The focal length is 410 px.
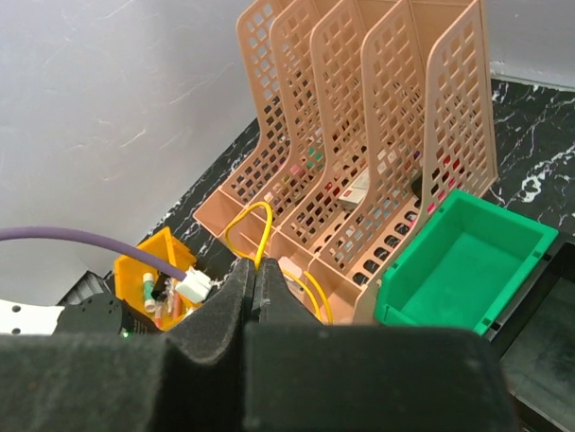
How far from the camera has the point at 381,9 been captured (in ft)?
1.54

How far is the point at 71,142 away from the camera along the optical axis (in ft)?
2.38

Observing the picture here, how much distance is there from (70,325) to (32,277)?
0.58 m

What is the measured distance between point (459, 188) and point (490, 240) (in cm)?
7.6

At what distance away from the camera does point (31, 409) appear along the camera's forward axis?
2.9 cm

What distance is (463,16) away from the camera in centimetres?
37.3

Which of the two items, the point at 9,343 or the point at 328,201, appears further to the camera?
the point at 328,201

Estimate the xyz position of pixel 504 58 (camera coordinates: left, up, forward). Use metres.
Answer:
(-0.354, 0.257, 0.673)

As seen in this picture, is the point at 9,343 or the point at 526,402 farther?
the point at 526,402

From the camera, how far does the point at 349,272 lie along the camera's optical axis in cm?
58.4

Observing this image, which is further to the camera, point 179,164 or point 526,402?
point 179,164

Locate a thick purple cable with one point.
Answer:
[20,235]

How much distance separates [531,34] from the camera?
0.61 meters

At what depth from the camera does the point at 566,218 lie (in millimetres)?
506

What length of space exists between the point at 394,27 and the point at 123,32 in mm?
498

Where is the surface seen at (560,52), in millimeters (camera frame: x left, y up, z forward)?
(-398, 238, 602)

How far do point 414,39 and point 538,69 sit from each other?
0.988 feet

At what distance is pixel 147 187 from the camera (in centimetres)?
85.1
